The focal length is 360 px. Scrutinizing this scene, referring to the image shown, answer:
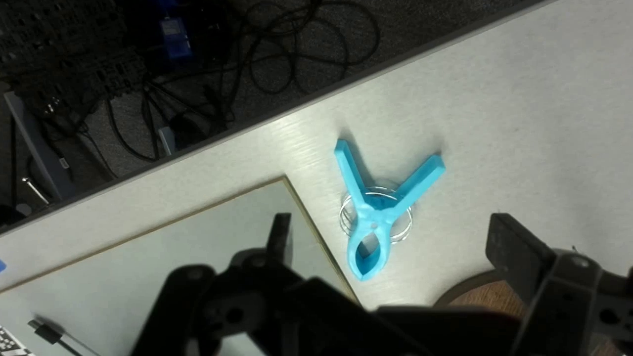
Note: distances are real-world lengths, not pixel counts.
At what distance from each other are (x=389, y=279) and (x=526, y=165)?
0.151m

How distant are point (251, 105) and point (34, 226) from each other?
75.3cm

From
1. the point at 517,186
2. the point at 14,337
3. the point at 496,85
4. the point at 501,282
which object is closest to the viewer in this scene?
the point at 496,85

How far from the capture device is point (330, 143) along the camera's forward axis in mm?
283

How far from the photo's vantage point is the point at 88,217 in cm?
34.5

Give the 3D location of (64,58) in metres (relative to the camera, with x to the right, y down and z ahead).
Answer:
(-0.419, -0.199, 0.601)

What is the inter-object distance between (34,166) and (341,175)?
4.219ft

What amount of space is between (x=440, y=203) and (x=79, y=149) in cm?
126.7

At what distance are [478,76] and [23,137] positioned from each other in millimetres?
1361

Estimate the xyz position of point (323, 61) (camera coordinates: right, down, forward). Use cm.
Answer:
(1.5, -31.6, 97.7)

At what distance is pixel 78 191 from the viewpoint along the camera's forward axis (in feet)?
4.190

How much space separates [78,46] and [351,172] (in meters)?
0.557

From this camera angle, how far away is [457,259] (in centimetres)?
31.6

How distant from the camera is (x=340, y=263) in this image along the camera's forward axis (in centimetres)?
33.3

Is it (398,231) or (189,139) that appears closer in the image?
(398,231)

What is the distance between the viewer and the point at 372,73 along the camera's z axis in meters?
0.259

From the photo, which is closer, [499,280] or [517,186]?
[517,186]

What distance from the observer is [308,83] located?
3.311ft

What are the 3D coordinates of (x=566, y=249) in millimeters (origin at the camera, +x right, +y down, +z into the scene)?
(207, 59, 302)

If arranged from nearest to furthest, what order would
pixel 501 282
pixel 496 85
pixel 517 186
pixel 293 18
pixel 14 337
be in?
pixel 496 85 < pixel 517 186 < pixel 501 282 < pixel 14 337 < pixel 293 18

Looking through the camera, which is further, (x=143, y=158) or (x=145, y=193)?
(x=143, y=158)

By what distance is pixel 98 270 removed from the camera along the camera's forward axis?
37.3 centimetres

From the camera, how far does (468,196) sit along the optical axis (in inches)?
11.36
